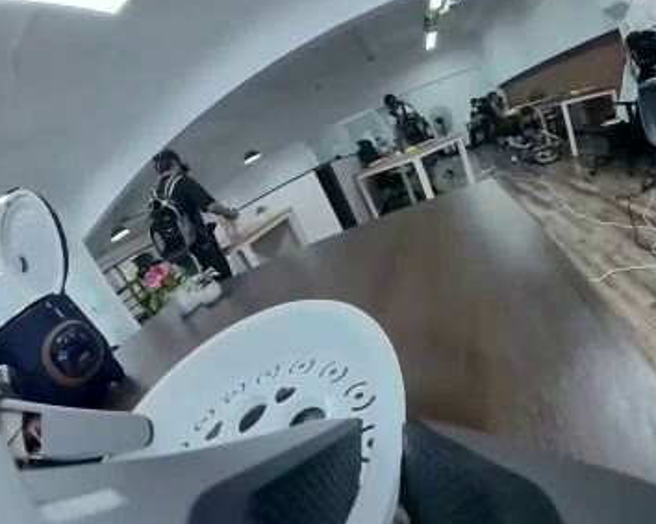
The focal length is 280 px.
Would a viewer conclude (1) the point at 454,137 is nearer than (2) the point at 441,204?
No

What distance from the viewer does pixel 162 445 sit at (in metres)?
0.175

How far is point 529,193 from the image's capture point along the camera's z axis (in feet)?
7.245

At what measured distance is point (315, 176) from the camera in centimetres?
281.2

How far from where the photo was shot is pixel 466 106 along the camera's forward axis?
4.567 meters

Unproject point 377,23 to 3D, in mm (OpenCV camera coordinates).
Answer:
(687, -4370, 4248)

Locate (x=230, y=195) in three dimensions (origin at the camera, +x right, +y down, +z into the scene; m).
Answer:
(-2.174, -1.476, 6.221)

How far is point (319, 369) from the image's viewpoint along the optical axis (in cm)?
16.2

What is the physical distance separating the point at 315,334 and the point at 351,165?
3.505 meters

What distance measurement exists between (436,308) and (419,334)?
0.109ft

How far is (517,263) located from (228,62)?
133.46 inches

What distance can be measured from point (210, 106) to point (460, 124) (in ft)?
14.293

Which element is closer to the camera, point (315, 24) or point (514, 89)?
point (315, 24)

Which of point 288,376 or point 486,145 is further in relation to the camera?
point 486,145

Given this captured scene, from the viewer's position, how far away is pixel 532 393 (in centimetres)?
11.2

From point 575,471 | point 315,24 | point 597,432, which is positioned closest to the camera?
point 575,471

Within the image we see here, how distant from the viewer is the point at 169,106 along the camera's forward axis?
9.772 feet

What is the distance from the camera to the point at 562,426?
88mm

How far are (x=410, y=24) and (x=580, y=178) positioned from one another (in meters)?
4.297

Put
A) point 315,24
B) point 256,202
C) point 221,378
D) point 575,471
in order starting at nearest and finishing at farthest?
1. point 575,471
2. point 221,378
3. point 315,24
4. point 256,202

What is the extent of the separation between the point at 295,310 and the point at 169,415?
0.122m

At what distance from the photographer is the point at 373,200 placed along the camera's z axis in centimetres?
370.9

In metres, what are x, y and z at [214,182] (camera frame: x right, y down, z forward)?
(-2.514, -1.736, 6.063)
